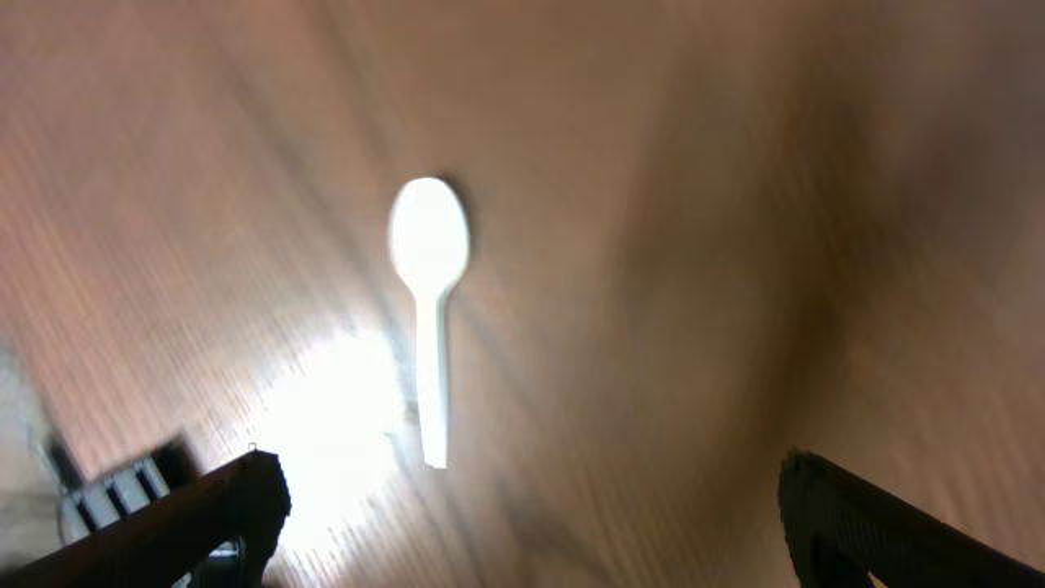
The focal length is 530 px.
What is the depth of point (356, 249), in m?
0.31
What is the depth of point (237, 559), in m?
0.08
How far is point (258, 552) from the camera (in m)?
0.09
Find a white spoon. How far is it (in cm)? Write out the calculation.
Position in the image: (430, 226)
Edge pixels: (428, 178), (428, 463)
Size in pixels = 463 - 178 = 285 px
Real size ≈ 16.7 cm
Distance = focal length · real size / size in pixels = 530 · 16.7 / 285 = 31.1 cm
